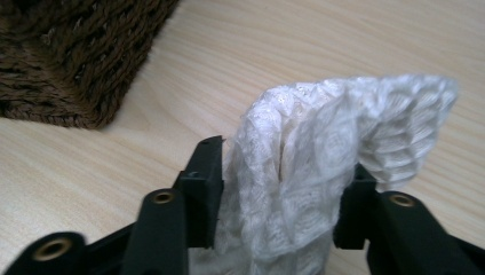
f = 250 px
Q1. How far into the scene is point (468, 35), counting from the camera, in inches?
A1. 9 inches.

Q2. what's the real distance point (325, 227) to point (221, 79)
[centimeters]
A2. 13 centimeters.

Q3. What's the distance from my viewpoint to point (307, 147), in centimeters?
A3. 7 centimeters.

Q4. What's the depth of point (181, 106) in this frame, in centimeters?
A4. 16 centimeters.

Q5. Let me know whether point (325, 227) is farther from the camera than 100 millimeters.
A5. No.

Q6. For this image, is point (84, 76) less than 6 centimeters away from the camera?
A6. No.

